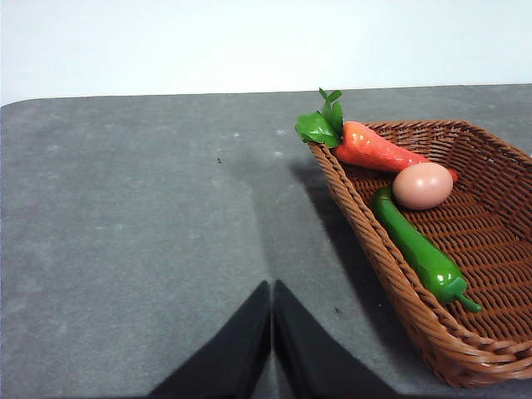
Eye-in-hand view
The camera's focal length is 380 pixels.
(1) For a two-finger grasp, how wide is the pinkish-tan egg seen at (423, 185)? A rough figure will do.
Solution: 5 cm.
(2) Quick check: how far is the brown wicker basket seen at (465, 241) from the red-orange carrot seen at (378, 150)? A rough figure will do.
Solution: 11 cm.
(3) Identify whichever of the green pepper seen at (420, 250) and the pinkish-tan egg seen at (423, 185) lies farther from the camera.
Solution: The pinkish-tan egg.
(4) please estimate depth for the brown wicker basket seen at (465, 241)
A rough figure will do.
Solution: 33 cm.
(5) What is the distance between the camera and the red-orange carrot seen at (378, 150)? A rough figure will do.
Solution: 37 cm.
